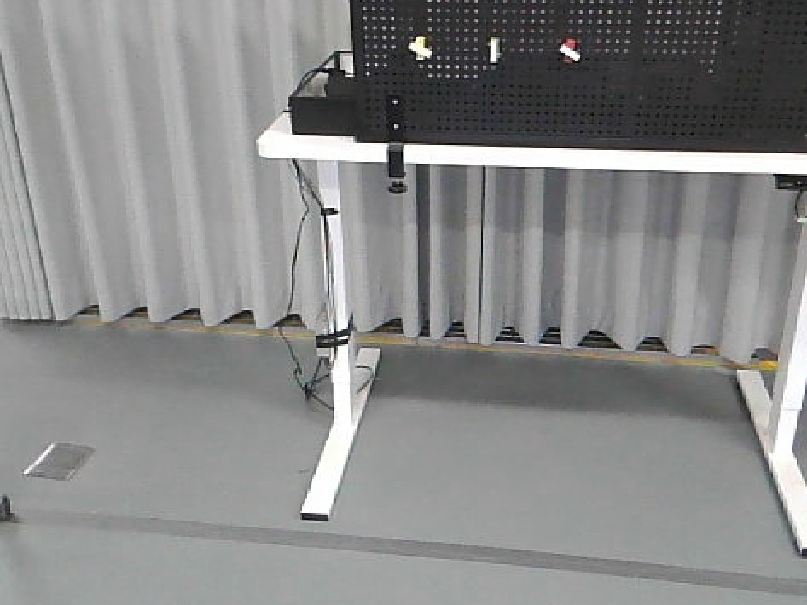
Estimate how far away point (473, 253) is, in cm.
231.0
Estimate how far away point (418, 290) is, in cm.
236.7
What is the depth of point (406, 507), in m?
1.873
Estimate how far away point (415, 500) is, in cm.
190.4
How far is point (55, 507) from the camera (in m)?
1.919
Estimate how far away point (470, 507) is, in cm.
191.9
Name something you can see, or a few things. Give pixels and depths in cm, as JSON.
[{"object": "black perforated pegboard panel", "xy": [659, 7], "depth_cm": 138.4}, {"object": "black power cable", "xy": [307, 200], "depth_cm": 228.4}, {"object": "grey pleated curtain", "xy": [130, 38], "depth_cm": 225.1}]
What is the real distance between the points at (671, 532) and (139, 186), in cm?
171.1
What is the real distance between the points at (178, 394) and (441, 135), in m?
1.252
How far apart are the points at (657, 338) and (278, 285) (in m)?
1.108
